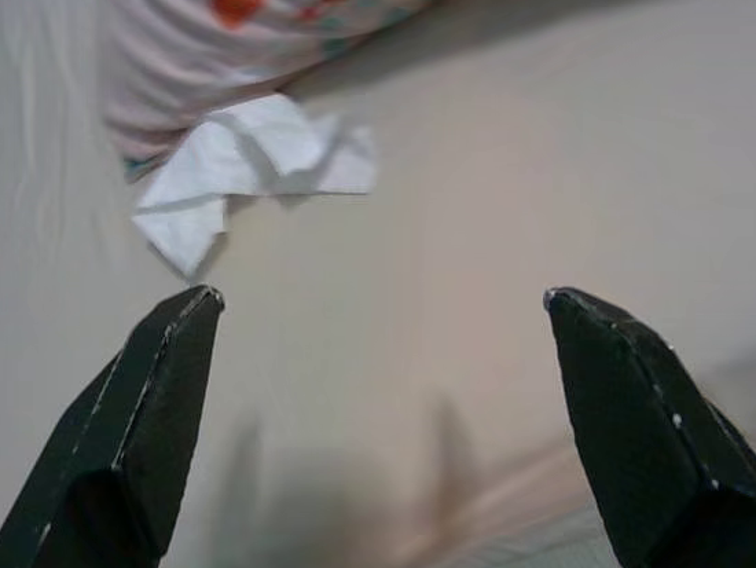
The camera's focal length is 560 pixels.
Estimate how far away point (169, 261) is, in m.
0.32
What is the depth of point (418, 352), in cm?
23.3
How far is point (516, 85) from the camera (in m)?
0.25
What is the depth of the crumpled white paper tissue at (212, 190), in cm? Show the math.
True size ≈ 12.6 cm
Opposite edges: (139, 226), (344, 126)
Size in the image = √((344 - 139)² + (226 - 126)²) = 228 px
Distance from the camera = focal length × true size / size in the image = 560 × 12.6 / 228 = 30.9 cm
